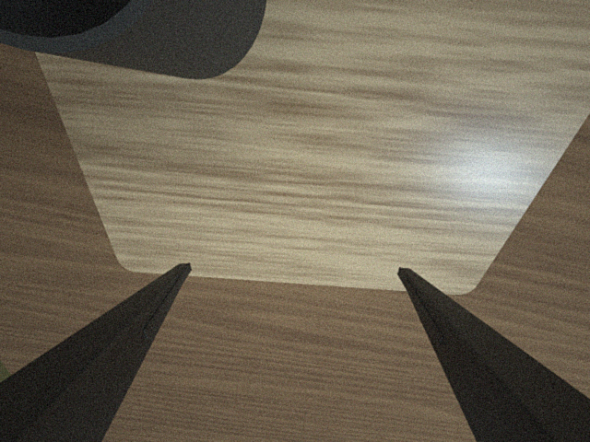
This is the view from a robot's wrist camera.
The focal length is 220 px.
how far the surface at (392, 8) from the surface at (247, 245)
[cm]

17.3 centimeters

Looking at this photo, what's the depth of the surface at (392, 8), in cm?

11.2 centimeters

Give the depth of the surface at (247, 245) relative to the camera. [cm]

18.6 centimeters

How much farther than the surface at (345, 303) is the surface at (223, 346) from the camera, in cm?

3.9 centimeters

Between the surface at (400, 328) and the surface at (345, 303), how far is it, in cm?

7.3 centimeters

